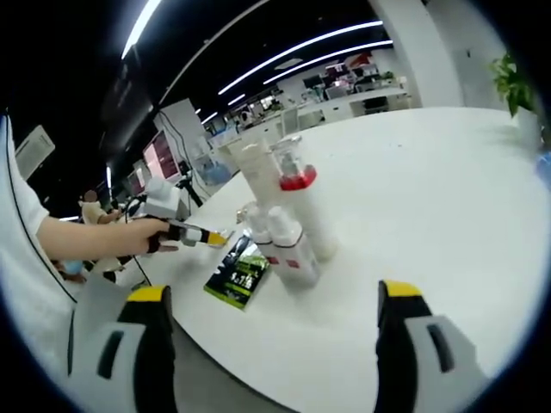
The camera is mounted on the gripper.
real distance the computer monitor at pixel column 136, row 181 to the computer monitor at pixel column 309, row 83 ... 492.1 cm
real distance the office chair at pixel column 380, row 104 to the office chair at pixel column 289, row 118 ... 189.0 cm
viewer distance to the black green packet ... 27.8 cm
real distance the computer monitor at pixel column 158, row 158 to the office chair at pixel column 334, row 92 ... 382.9 cm
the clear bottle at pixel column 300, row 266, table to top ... 11.3 cm
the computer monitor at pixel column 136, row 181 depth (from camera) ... 126.5 cm
